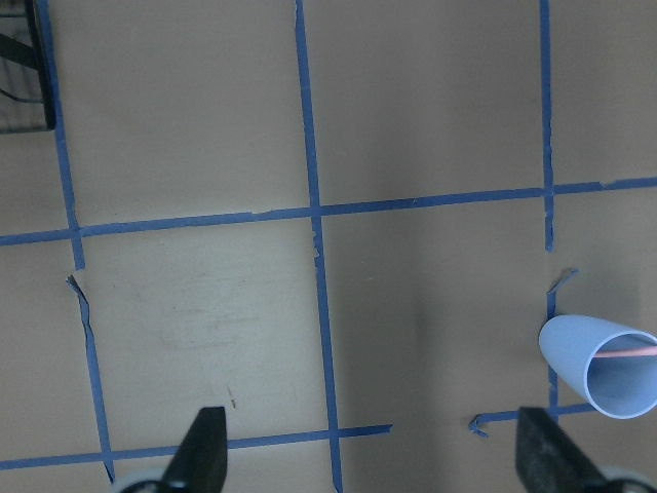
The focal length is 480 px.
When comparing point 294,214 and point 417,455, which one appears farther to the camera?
point 417,455

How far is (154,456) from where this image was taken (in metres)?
0.506

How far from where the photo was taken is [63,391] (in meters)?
0.494

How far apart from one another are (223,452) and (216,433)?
13mm

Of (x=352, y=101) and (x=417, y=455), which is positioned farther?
(x=417, y=455)

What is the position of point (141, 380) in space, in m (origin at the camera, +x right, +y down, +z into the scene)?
(-0.198, 0.138, 0.496)

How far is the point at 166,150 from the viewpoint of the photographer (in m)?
0.471

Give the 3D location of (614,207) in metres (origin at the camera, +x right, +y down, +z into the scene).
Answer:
(0.295, -0.042, 0.496)

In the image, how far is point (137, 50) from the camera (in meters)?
0.458

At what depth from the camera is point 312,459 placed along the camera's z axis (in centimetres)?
51.4

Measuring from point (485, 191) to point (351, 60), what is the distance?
0.188 metres

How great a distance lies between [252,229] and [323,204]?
77 mm

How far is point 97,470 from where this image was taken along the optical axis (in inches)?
19.86

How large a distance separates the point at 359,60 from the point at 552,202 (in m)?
0.245

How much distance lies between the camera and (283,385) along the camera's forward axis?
1.651 ft

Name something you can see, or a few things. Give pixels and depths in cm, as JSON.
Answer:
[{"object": "cup", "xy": [601, 368], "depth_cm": 47.6}]

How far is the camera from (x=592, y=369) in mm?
482

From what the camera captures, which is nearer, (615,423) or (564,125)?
(564,125)
